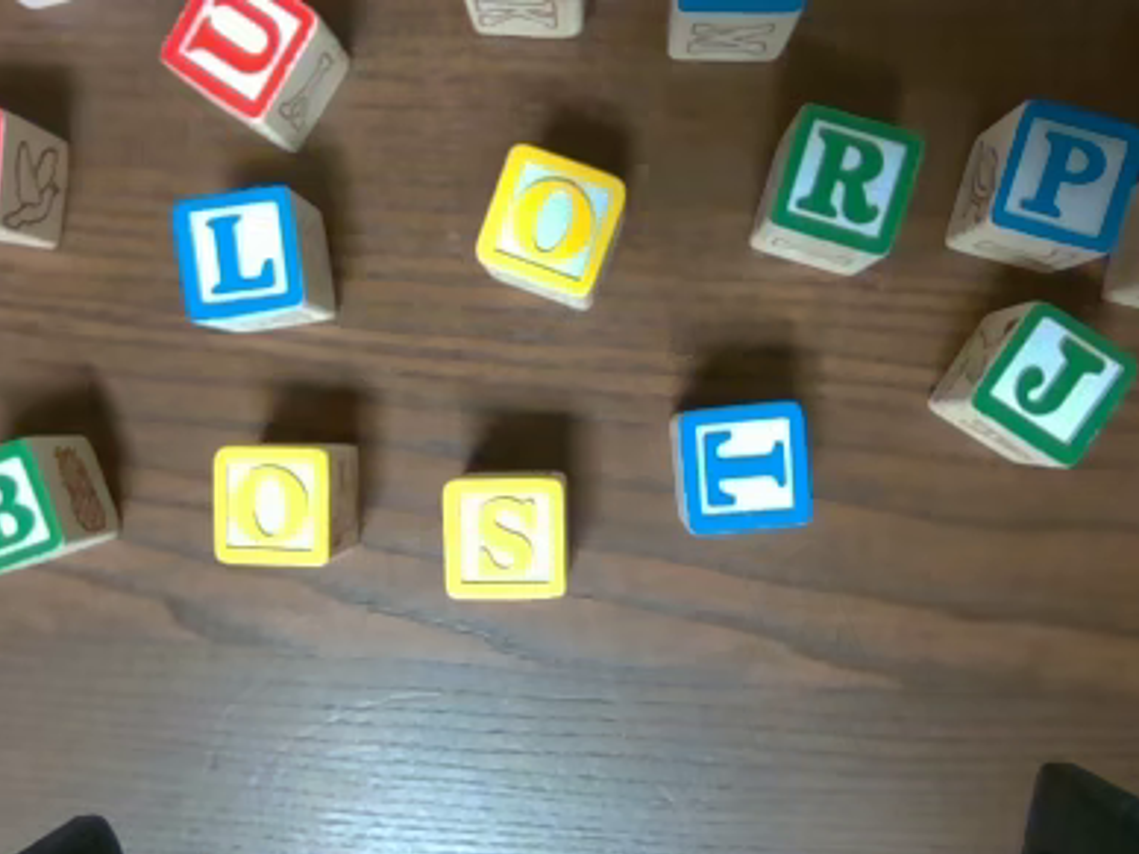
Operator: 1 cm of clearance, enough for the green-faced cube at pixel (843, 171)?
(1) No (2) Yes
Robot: (1) No
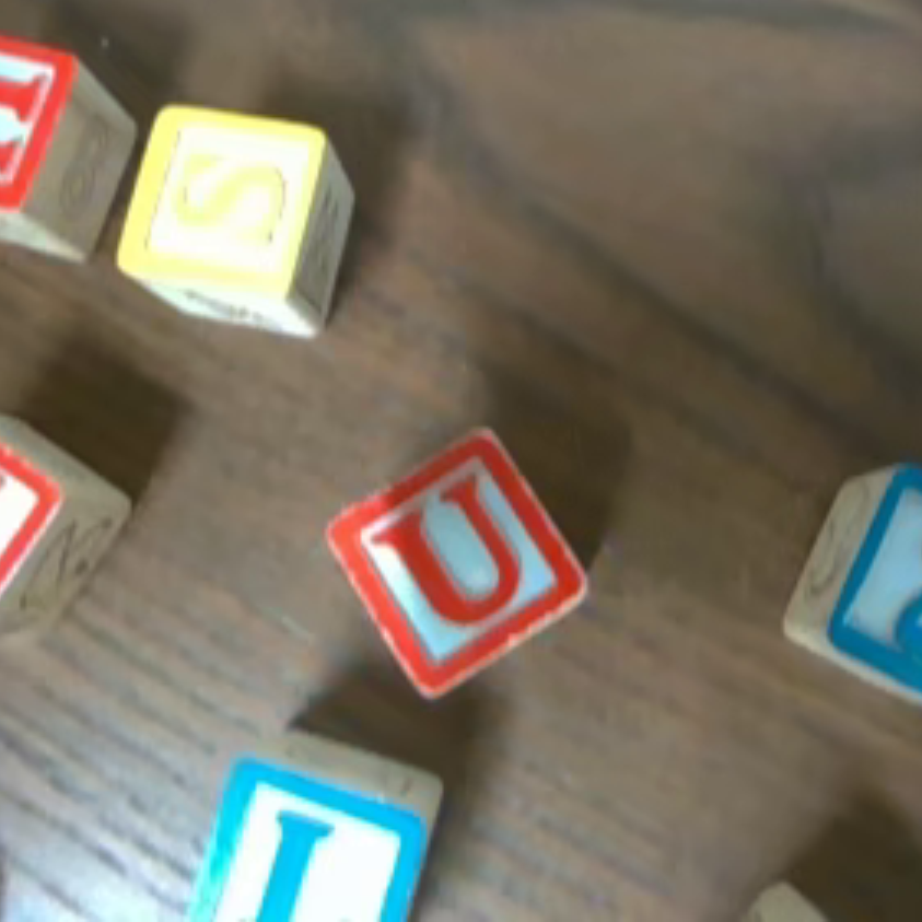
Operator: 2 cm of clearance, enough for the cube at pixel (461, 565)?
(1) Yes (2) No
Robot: (2) No
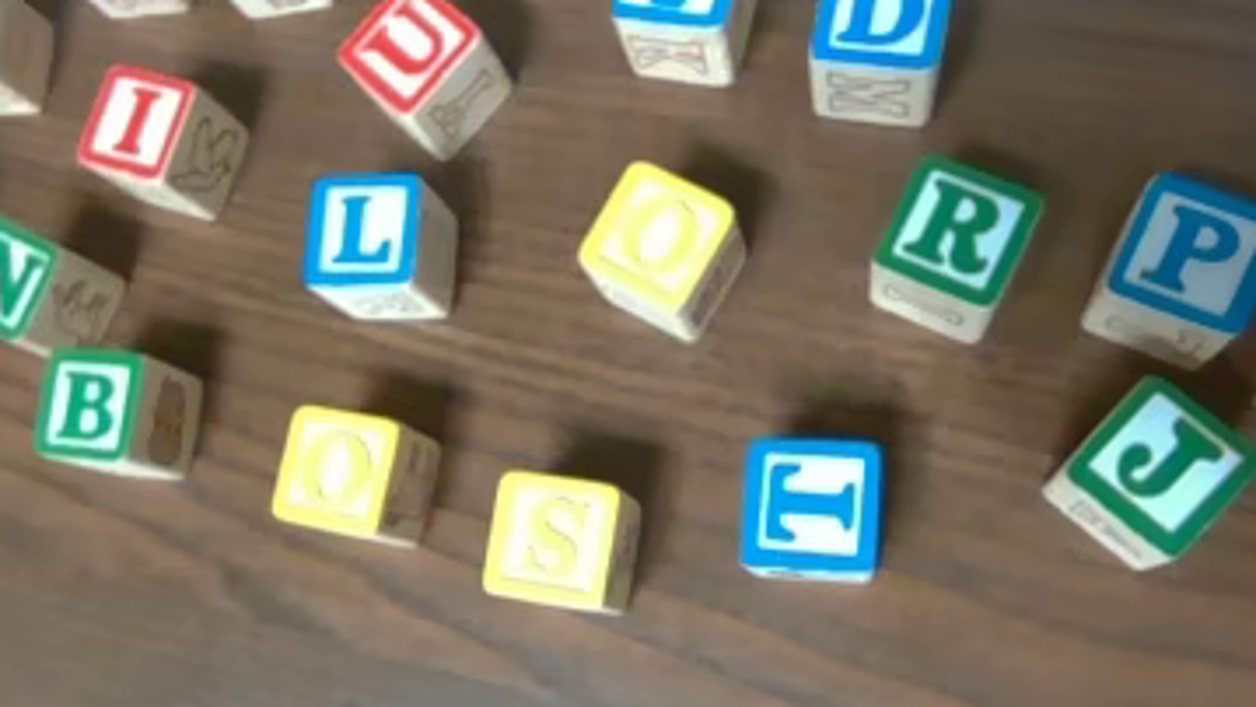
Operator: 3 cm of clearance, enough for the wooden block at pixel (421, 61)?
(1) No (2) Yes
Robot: (1) No
